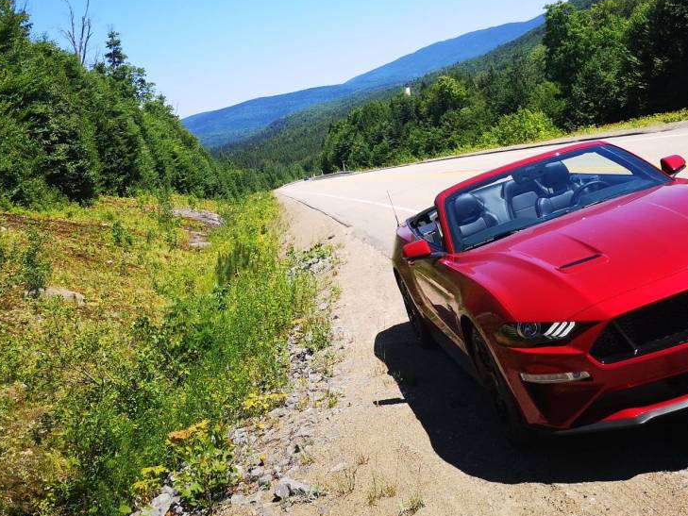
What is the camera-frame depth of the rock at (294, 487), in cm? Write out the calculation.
Opposite edges: (274, 495), (315, 490)
Actual span across the view ~ 24.8 cm
Apparent span = sqrt((315 - 274)**2 + (495 - 490)**2) = 41 px
Focal length ~ 680 px
Depth = focal length * actual span / apparent span = 680 * 24.8 / 41 = 411.3 cm
